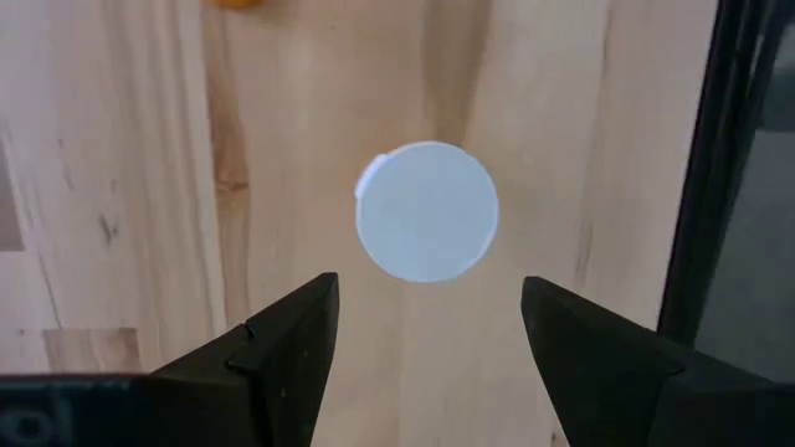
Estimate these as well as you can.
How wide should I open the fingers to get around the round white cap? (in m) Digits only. 0.045
